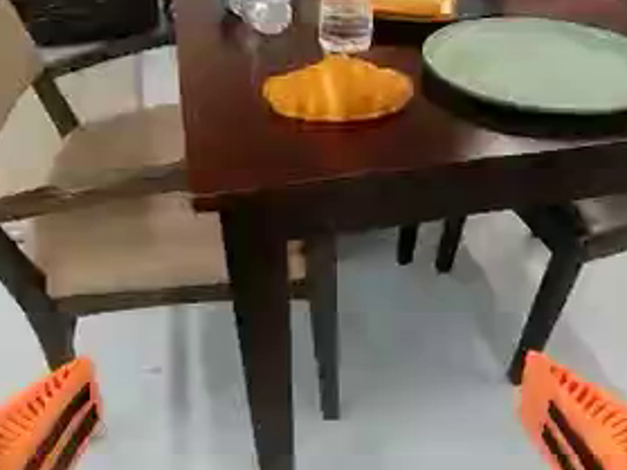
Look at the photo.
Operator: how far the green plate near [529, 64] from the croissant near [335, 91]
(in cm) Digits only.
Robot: 24.9
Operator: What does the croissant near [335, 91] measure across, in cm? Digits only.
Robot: 6.0
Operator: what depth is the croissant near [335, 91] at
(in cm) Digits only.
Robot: 48.6
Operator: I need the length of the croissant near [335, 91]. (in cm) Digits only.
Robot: 14.1
